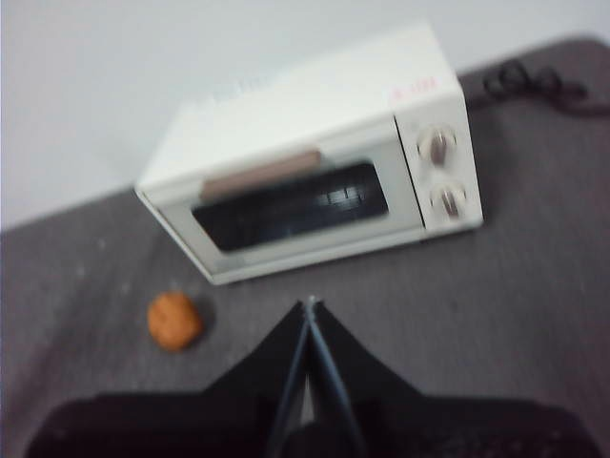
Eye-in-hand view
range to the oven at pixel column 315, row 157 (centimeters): 42.3
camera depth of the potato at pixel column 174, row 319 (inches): 20.7
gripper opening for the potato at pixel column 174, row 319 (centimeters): 7.4
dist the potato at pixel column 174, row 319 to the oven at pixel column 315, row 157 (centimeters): 27.0
